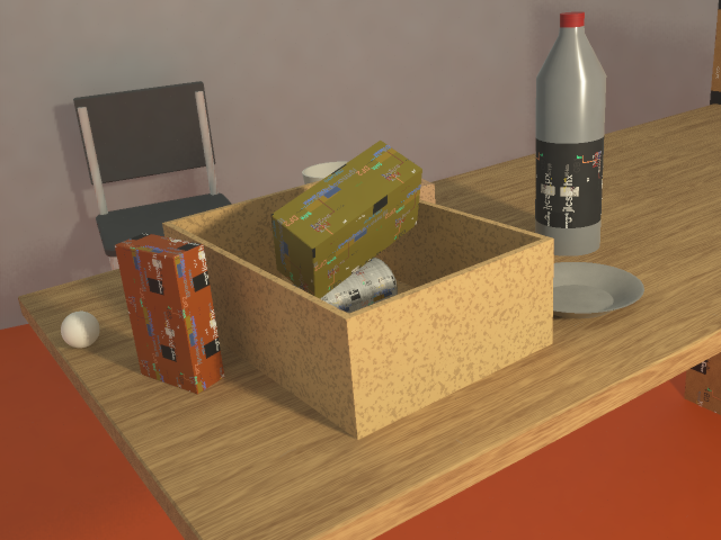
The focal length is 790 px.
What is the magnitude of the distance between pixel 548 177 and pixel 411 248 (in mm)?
215

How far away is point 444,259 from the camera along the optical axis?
94.4 cm

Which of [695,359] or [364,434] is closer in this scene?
[364,434]

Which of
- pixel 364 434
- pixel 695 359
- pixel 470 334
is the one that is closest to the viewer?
pixel 364 434

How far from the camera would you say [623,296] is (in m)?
0.92

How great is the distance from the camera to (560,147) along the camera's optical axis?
3.354ft

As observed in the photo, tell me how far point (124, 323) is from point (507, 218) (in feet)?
1.96

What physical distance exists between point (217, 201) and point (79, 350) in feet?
5.98

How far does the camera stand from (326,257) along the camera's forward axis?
0.82 meters

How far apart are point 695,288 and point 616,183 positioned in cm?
44.5

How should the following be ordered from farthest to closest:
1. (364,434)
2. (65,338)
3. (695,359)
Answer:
(65,338), (695,359), (364,434)

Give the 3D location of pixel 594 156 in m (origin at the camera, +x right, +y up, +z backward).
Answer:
(0.303, 0.147, -1.028)

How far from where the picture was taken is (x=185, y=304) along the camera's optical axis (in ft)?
2.54

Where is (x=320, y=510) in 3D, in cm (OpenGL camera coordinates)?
(-3.2, -19.0, -62.6)

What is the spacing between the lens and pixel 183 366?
2.640 feet

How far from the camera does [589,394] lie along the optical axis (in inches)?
29.58

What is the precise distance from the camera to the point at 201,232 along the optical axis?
981 millimetres

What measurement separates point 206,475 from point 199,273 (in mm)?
202

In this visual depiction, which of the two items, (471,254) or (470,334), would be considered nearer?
(470,334)

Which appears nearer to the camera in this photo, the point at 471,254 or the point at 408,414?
the point at 408,414

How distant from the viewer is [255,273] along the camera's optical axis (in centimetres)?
78.5

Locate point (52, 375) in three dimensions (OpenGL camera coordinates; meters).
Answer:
(-1.016, -0.347, -2.619)

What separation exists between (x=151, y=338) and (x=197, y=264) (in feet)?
0.34
